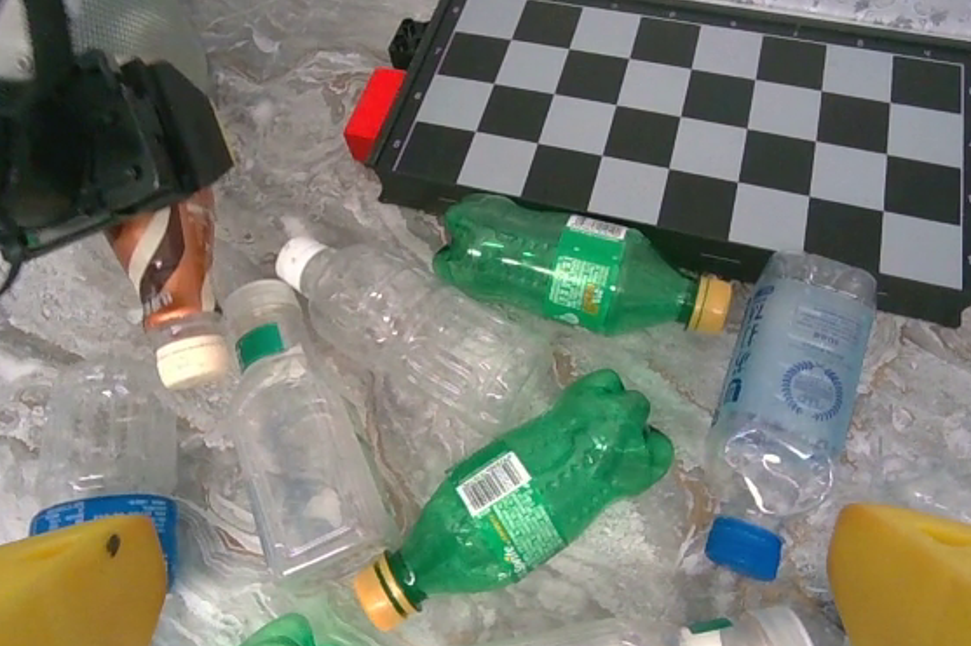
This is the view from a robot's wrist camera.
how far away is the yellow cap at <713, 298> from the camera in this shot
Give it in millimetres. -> 355 millimetres
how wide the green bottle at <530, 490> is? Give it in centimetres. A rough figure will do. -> 6 centimetres
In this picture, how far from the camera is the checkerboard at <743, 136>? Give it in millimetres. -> 404 millimetres
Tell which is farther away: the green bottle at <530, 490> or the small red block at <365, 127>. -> the small red block
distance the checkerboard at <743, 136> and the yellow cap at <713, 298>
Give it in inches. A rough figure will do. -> 4 inches
